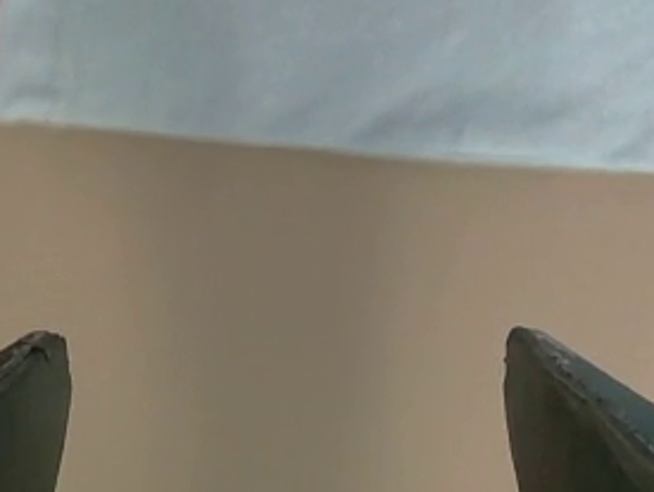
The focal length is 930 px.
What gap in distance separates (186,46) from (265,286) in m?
0.074

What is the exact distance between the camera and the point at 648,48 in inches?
9.49

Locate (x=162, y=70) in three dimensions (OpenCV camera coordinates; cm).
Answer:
(-4.5, -4.8, 24.8)

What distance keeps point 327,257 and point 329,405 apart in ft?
0.167

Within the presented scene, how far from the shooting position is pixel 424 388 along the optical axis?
0.288 meters

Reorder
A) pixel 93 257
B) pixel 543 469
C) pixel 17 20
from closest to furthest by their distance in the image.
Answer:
1. pixel 543 469
2. pixel 17 20
3. pixel 93 257

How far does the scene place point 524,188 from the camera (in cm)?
25.9

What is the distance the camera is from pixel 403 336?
11.04 inches

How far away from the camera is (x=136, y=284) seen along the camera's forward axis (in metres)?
0.277

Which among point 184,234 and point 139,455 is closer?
point 184,234

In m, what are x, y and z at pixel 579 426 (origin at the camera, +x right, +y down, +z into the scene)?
(0.030, 0.021, 0.112)

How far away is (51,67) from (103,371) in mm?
98

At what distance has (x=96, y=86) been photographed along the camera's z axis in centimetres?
25.1

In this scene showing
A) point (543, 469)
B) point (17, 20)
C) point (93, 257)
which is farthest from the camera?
point (93, 257)

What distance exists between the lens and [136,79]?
250mm

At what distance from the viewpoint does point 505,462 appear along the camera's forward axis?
0.977 ft

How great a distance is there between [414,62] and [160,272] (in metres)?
0.096

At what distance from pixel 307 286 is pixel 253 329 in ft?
0.074

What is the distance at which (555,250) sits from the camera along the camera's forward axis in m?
0.266

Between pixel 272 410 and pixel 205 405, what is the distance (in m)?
0.021

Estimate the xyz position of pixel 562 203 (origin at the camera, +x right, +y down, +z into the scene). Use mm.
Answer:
(65, -12, 261)

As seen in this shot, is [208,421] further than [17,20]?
Yes

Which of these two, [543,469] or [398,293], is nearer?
[543,469]
